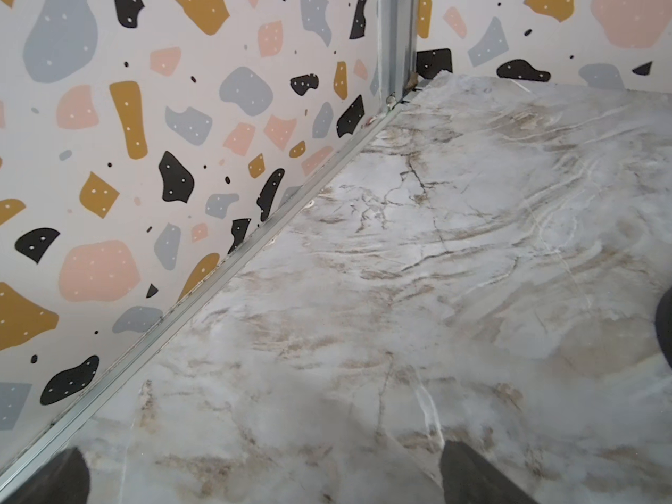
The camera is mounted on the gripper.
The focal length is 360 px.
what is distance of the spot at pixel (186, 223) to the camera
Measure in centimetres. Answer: approximately 30.5 centimetres
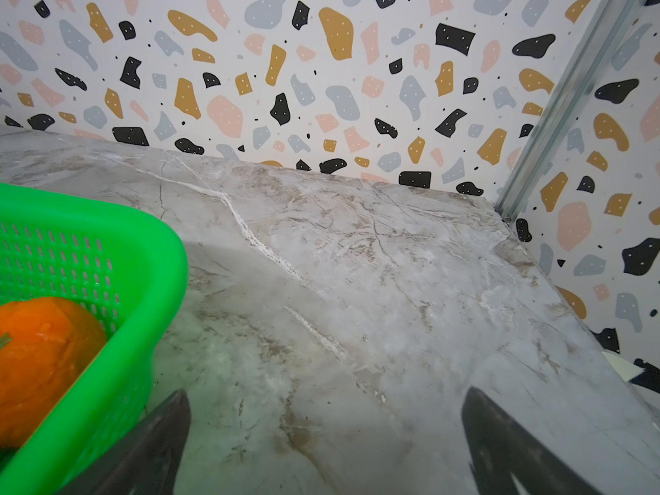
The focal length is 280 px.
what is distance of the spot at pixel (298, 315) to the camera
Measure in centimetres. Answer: approximately 24.2 centimetres
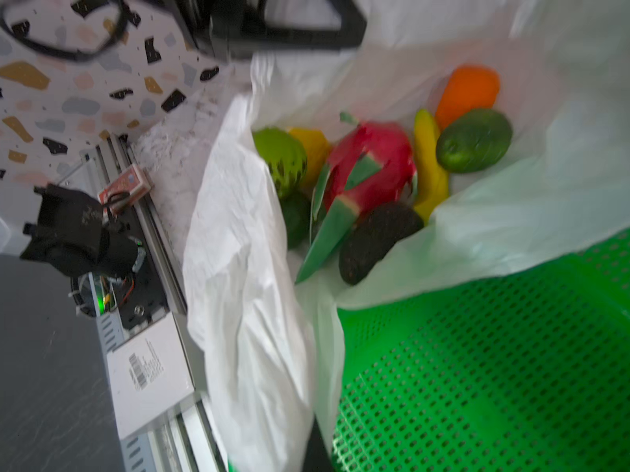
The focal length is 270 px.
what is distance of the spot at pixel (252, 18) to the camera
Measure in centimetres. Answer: approximately 12.8 centimetres
